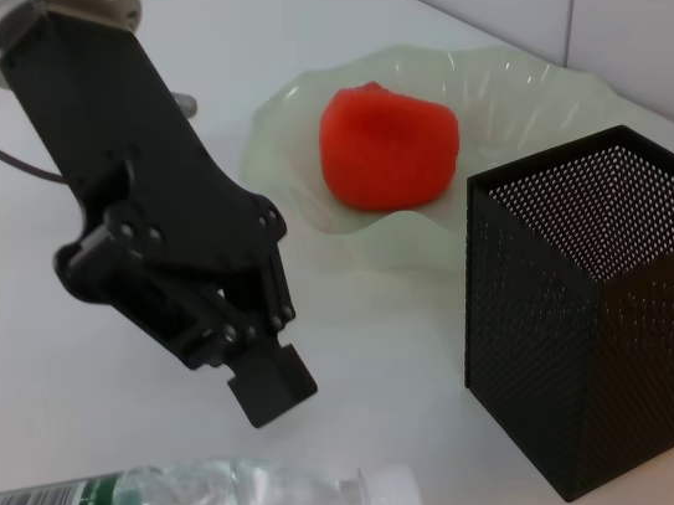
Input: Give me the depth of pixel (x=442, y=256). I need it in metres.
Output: 0.381 m
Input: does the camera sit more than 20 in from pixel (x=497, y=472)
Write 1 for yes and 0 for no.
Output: 0
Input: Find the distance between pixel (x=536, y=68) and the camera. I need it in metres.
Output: 0.487 m
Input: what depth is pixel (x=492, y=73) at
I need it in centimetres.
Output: 50.3 cm
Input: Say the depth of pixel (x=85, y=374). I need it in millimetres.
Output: 366 mm
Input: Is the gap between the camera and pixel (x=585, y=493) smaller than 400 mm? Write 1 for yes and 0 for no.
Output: 1
